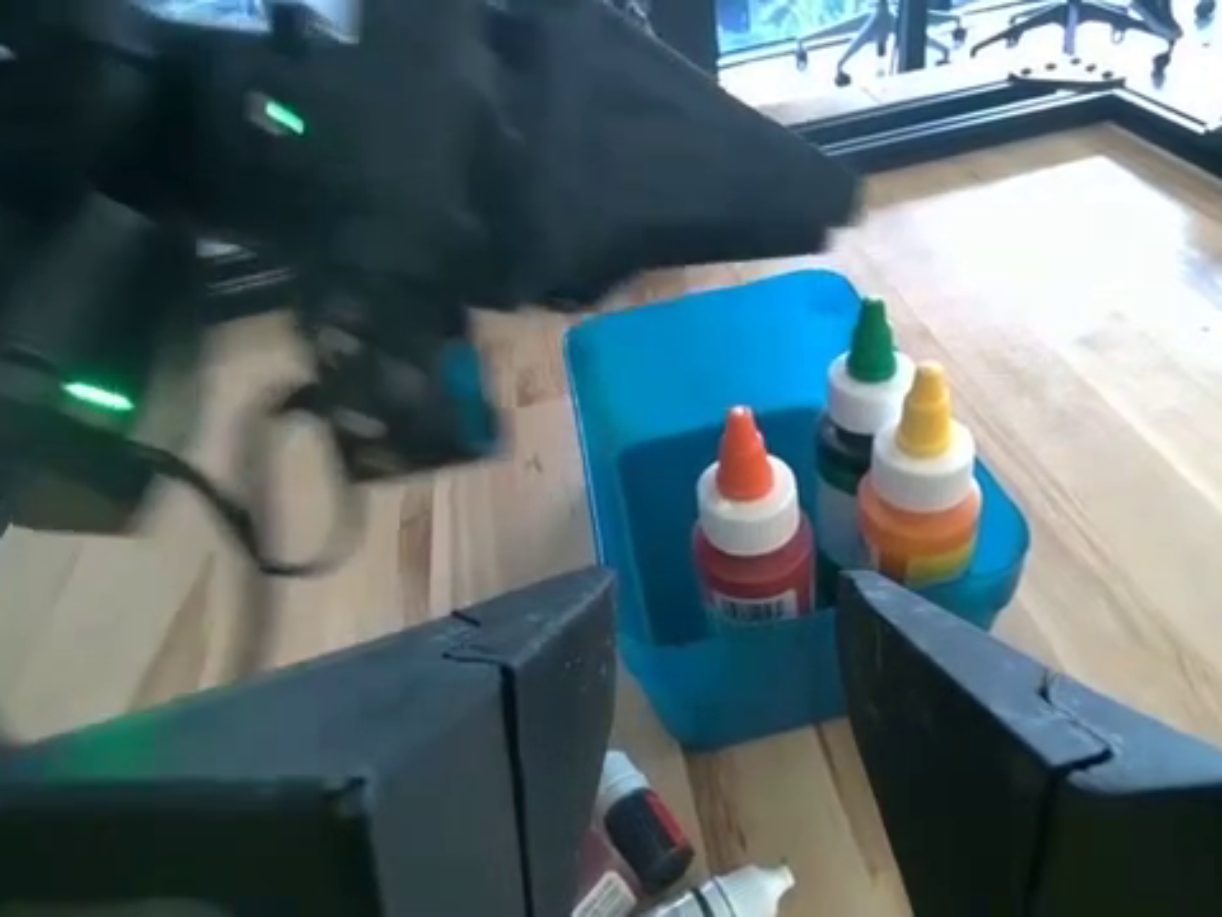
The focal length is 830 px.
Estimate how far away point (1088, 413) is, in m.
0.370
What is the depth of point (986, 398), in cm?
39.0
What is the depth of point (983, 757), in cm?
6.8
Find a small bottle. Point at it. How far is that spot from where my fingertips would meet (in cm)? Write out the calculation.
Where the fingertips would meet: at (740, 601), depth ~ 10.9 cm
Small bottle: at (754, 536), depth ~ 22.1 cm
Ahead = object depth - fingertip depth = 22.1 - 10.9 = 11.2 cm
Right of the fingertips ~ 1.5 cm
Down from the fingertips ~ 0.2 cm
Total distance = sqrt(ahead**2 + right**2 + down**2) = sqrt(11.2**2 + 1.5**2 + 0.2**2) = 11.3 cm
